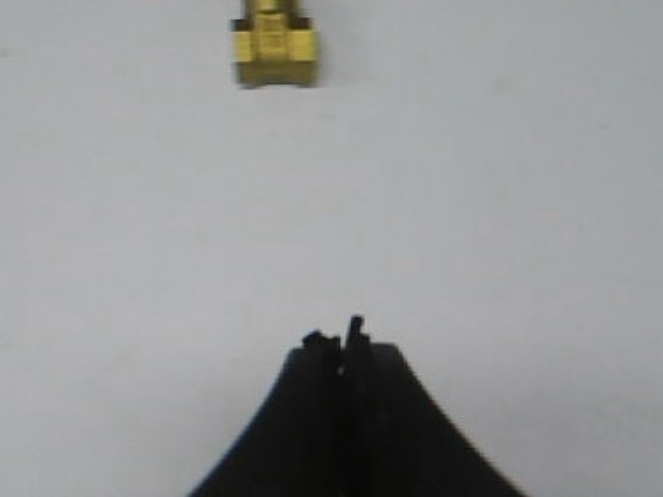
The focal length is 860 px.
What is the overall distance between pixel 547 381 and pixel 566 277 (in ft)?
0.143

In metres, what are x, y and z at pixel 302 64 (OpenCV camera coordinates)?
(-0.012, -0.076, 0.352)

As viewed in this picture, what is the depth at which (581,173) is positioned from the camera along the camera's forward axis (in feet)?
1.205

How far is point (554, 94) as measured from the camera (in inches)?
14.68

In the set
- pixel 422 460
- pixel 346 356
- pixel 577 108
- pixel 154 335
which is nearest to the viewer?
pixel 422 460

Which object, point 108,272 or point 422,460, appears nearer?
point 422,460

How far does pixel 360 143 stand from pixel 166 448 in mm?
146

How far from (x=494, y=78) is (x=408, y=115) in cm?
4.2

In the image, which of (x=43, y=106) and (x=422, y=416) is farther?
(x=43, y=106)

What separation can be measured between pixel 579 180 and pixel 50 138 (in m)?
0.223

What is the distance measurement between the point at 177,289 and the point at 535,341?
0.482 feet

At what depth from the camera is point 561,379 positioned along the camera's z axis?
352 millimetres

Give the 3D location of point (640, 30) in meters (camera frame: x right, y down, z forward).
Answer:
(0.137, -0.097, 0.380)

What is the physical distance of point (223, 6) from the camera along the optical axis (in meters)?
0.373

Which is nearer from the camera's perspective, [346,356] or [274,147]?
[346,356]

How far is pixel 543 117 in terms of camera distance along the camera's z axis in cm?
37.1

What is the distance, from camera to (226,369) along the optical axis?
1.140 ft

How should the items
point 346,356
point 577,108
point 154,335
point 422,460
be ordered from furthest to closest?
point 577,108 → point 154,335 → point 346,356 → point 422,460

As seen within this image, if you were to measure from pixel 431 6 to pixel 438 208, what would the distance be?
0.301ft

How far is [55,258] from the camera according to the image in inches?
13.85

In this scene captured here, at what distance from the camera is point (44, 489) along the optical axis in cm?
33.6

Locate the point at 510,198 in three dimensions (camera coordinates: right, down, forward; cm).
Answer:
(7.6, -2.1, 36.4)

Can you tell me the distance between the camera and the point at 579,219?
1.194 feet
